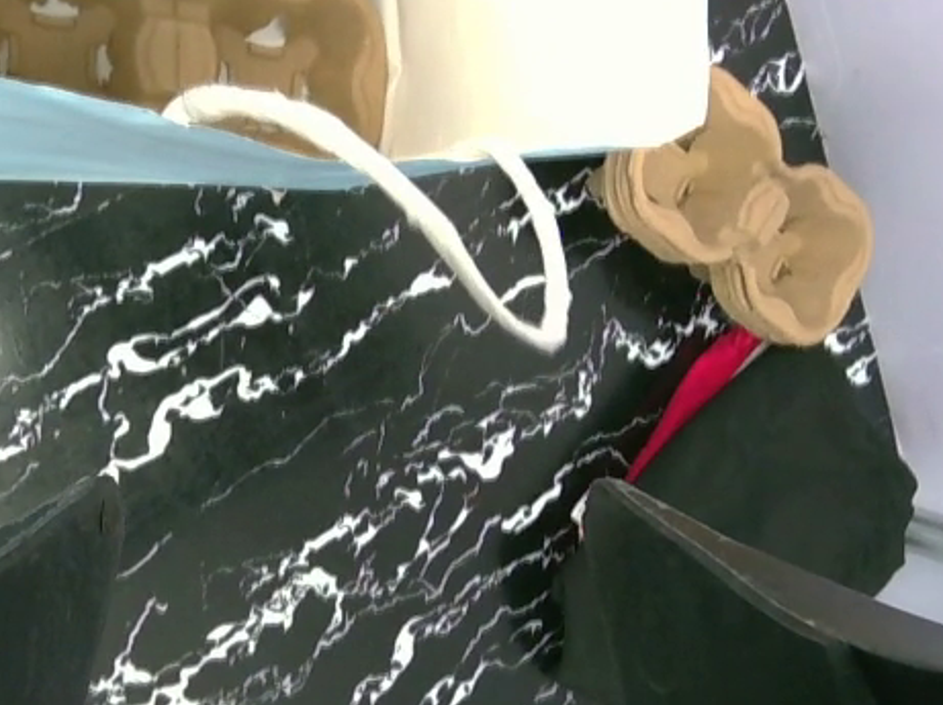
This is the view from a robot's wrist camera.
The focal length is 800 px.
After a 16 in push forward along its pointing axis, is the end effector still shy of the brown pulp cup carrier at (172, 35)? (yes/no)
no
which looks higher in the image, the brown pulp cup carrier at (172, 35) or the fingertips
the brown pulp cup carrier at (172, 35)
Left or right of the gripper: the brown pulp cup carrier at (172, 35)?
left
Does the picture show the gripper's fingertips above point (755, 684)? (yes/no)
yes
